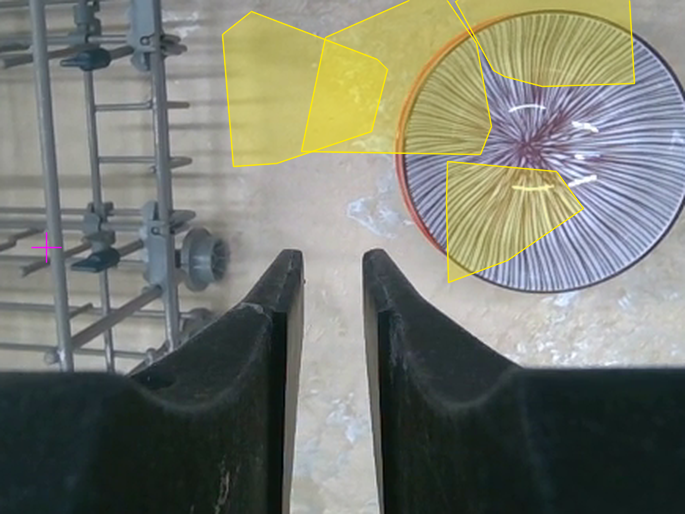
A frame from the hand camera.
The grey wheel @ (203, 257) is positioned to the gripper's left.
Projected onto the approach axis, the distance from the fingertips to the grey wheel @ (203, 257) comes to 105 millimeters.
